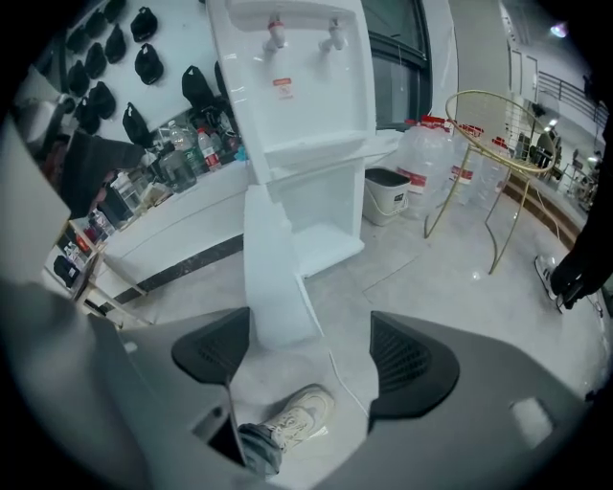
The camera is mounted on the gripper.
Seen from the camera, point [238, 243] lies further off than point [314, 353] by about 339mm.
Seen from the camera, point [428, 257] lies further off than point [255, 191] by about 246mm.
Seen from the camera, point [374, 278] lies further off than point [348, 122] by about 240mm.
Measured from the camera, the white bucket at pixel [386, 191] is 548mm away.
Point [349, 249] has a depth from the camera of 560mm.
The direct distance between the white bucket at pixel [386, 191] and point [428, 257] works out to 338mm.
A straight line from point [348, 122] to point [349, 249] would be 425mm long.
